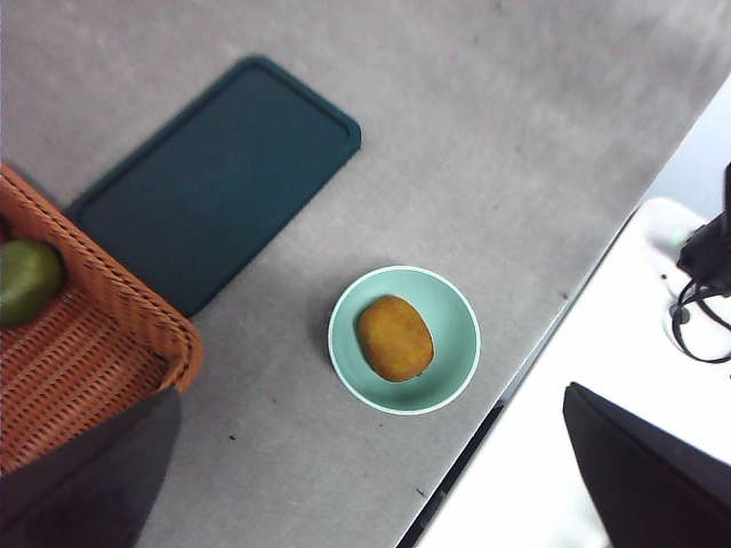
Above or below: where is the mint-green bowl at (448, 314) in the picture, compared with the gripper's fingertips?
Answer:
above
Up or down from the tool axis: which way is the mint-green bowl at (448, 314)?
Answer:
down
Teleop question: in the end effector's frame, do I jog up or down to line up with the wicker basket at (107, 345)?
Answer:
down
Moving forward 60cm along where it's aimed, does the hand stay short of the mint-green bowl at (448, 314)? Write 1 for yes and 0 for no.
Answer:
0
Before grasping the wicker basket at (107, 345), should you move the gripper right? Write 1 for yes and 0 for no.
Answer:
0
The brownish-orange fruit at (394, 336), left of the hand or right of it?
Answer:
right
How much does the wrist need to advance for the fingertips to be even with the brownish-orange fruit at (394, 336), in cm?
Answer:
27.0cm
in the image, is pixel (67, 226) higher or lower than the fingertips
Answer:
higher
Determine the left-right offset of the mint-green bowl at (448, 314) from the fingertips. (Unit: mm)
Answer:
62mm right
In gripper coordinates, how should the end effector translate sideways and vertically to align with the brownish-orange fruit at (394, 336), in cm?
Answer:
1.5cm right, then 12.2cm down
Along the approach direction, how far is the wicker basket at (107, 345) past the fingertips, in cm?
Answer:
28.3cm
